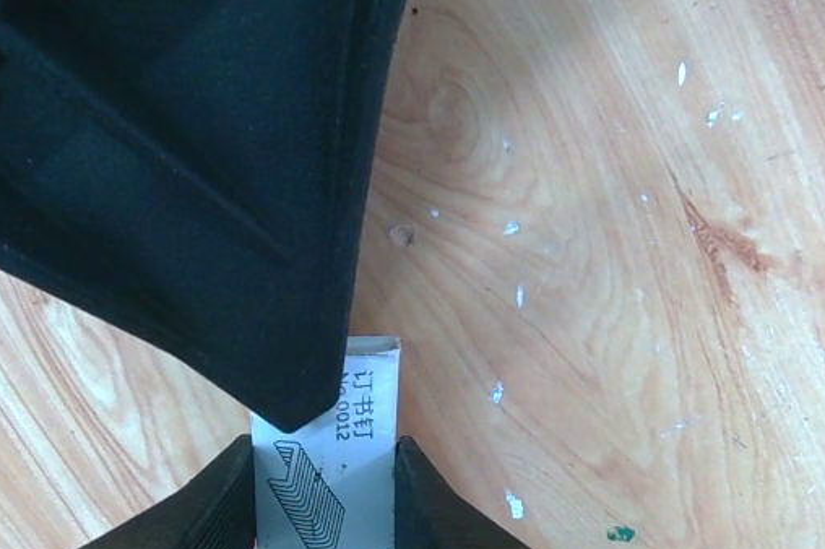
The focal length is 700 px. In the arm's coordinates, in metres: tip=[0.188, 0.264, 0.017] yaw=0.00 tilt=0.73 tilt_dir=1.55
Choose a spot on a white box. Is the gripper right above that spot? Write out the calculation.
White box: at (323, 465)
Where the gripper would land: (326, 451)
Error right in the image ≈ 0.000 m
Error up in the image ≈ 0.002 m
Image right, in the arm's axes = (cos(yaw), sin(yaw)) = (cos(0.00), sin(0.00)) = (1.000, 0.000)
Image up, in the arm's axes = (-sin(yaw), cos(yaw)) = (0.000, 1.000)
Move = error right × image right + error up × image up = 0.000 × (1.000, 0.000) + 0.002 × (0.000, 1.000) = (0.000, 0.002) m
New position = tip + move = (0.188, 0.264) + (0.000, 0.002) = (0.188, 0.266) m
Distance to move = √(0.000² + 0.002²) = 0.002 m
Lined up (within 0.02 m)? 0.002 < 0.02, so yes
